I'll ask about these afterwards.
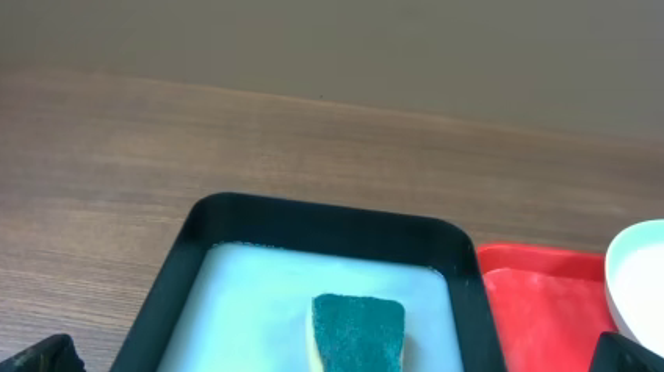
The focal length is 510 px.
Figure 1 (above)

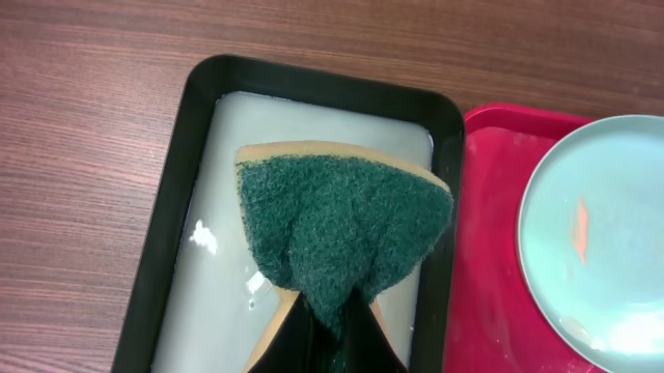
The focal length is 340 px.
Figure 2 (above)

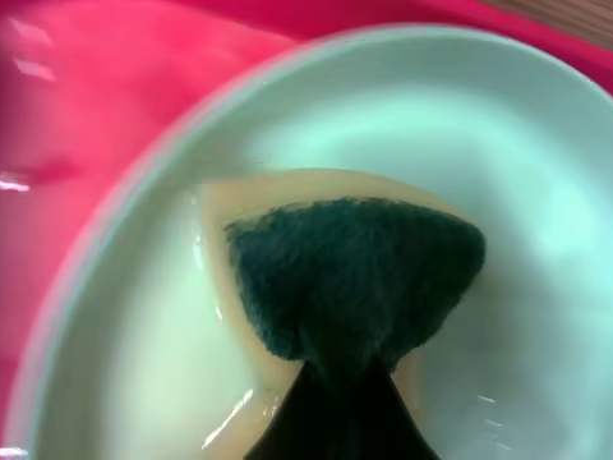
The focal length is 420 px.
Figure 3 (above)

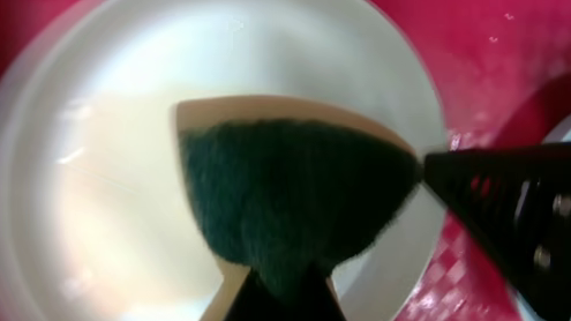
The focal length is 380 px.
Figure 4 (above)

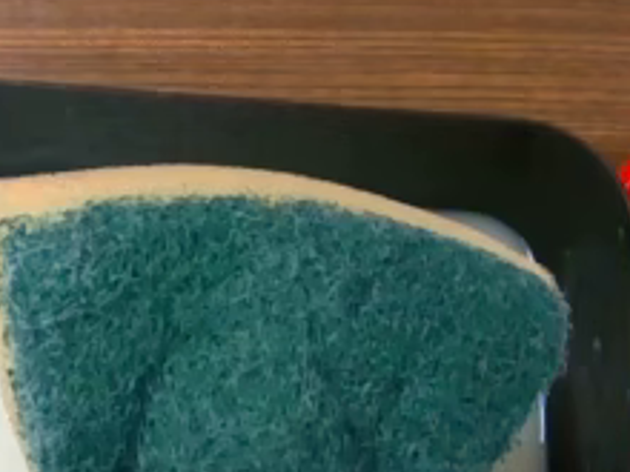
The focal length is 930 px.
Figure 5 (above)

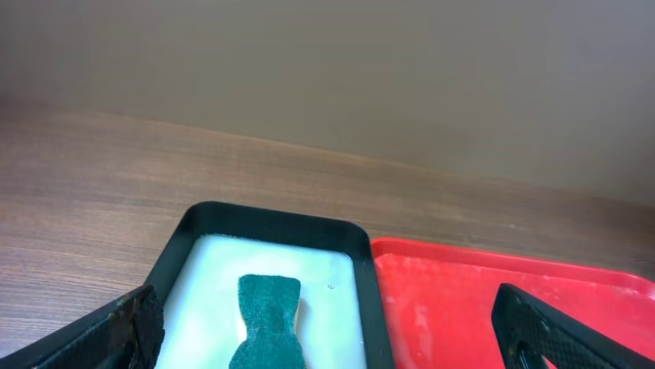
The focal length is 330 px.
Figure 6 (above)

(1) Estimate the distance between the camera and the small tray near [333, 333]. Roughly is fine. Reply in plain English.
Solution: About 0.28 metres from the camera.
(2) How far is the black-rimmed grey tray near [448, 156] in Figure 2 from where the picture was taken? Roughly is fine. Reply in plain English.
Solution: Roughly 0.24 metres.
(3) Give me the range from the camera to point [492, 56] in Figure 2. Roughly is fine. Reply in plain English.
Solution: 0.28 metres, roughly.
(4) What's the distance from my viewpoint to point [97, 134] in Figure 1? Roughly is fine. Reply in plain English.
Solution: Its depth is about 0.49 metres.
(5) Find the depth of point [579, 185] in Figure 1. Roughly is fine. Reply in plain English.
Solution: Somewhere near 0.50 metres.
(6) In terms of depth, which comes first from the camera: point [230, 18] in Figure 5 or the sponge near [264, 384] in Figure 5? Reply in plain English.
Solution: That would be the sponge near [264, 384] in Figure 5.
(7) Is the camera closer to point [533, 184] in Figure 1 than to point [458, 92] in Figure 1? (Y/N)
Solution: Y
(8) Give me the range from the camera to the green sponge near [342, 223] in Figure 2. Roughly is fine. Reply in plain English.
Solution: About 0.09 metres.
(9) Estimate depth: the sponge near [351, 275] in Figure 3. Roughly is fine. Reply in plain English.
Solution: About 0.09 metres.
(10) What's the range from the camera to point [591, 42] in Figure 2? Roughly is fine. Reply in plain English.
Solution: Roughly 0.29 metres.
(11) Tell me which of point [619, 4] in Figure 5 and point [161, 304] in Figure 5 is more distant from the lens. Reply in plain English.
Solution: Point [619, 4] in Figure 5.
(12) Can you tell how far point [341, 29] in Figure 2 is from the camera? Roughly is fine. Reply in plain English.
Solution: It's 0.28 metres away.
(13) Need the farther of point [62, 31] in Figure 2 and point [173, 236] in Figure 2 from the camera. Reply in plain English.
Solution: Probably point [62, 31] in Figure 2.
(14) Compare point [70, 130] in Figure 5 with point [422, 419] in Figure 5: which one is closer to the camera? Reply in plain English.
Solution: Point [422, 419] in Figure 5.
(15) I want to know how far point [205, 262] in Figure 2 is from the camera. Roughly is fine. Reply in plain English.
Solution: 0.24 metres.
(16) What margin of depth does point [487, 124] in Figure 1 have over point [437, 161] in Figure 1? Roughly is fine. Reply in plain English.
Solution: Around 0.09 metres deeper.
